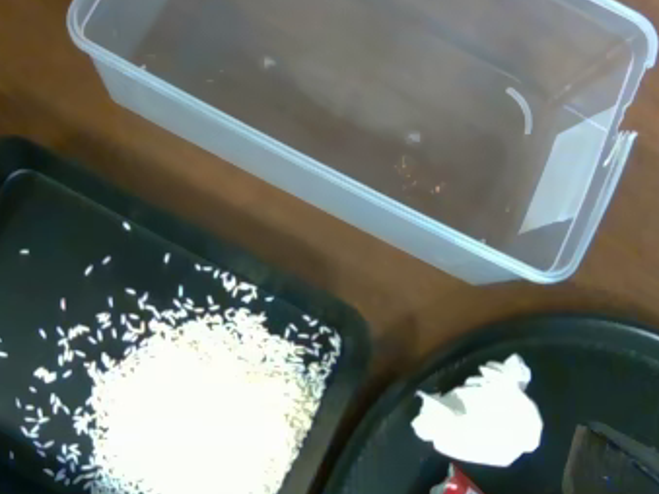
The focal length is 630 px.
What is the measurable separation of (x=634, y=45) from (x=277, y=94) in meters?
0.230

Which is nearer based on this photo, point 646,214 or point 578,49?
point 578,49

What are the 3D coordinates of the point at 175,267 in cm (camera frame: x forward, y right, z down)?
(41.0, -10.2, 1.3)

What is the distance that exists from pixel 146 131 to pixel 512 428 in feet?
1.002

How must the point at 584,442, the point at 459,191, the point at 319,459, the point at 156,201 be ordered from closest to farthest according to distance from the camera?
the point at 584,442 → the point at 319,459 → the point at 156,201 → the point at 459,191

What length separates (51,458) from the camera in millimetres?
372

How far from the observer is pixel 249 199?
43.3cm

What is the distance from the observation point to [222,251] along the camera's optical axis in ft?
1.337

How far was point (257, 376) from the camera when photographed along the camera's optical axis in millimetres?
406

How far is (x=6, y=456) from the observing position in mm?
367

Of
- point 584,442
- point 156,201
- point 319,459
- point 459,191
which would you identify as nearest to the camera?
point 584,442

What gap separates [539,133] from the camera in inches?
19.02

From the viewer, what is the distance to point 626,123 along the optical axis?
50.5 centimetres

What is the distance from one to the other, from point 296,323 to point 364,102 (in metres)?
0.169

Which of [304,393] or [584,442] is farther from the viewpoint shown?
[304,393]

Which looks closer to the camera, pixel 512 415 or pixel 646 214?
pixel 512 415

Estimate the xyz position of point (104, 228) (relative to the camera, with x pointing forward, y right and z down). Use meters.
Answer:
(0.405, -0.149, -0.012)

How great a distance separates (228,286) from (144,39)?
188 mm

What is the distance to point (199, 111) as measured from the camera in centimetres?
34.2

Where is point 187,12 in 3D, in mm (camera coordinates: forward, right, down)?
(450, -104, -171)

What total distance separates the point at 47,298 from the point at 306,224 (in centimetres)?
17.7

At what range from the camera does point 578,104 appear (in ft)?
1.481

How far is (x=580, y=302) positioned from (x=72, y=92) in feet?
1.268
